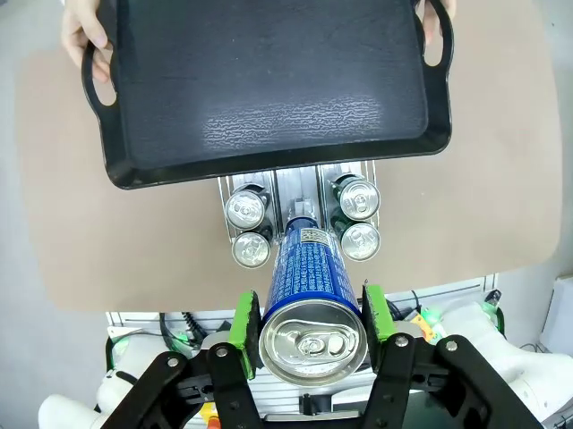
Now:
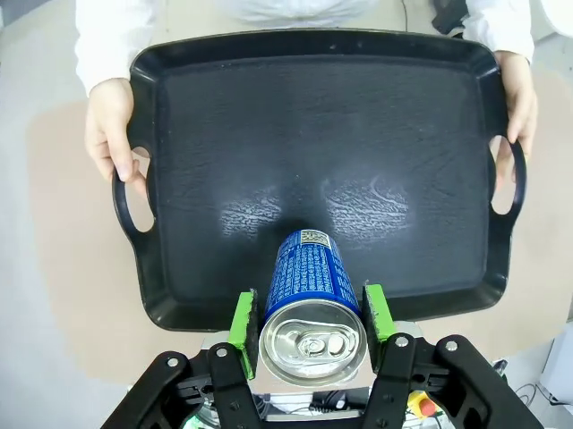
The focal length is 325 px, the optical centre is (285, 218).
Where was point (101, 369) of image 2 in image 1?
[79, 293]
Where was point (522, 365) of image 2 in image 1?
[521, 324]
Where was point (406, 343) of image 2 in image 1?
on the gripper
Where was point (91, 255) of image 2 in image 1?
[73, 168]
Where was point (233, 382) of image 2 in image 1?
on the gripper
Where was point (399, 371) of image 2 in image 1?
on the gripper
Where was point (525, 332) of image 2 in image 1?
[517, 246]
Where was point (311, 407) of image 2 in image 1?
hidden
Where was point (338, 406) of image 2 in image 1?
hidden
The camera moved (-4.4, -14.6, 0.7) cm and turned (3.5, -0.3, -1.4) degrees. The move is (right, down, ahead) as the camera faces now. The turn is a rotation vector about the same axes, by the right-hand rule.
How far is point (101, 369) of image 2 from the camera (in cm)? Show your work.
Match in image 1: (79, 293)
Lens distortion: too large to triangulate
Depth ≈ 58.2 cm
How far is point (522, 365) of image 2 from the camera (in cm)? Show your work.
Match in image 1: (521, 324)
Lens distortion: too large to triangulate
Depth ≈ 150.4 cm
